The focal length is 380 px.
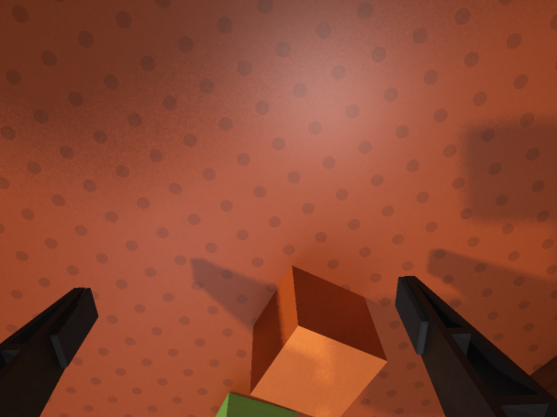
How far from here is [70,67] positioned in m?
0.116

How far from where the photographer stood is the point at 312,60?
0.117 meters

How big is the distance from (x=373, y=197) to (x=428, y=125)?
3.0 centimetres

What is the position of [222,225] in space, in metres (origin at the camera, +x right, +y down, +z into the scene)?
(-0.020, 0.006, 0.140)

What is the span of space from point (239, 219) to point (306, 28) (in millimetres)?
66

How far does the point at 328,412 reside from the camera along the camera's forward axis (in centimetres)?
13.4

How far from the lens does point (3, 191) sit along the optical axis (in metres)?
0.132

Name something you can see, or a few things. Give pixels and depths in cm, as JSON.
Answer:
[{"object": "block", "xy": [314, 347], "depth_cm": 12.1}]

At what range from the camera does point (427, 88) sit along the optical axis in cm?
12.1

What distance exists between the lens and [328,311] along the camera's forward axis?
0.435 feet

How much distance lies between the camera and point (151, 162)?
0.423ft

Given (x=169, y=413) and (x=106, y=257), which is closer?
(x=106, y=257)

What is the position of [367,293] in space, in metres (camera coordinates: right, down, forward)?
(0.036, 0.034, 0.154)

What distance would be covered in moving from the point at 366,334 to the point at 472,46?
9.8cm

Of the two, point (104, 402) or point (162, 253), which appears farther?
point (104, 402)

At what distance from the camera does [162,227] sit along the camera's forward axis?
5.49 inches

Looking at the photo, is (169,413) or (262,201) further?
(169,413)

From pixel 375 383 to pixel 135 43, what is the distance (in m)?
0.167
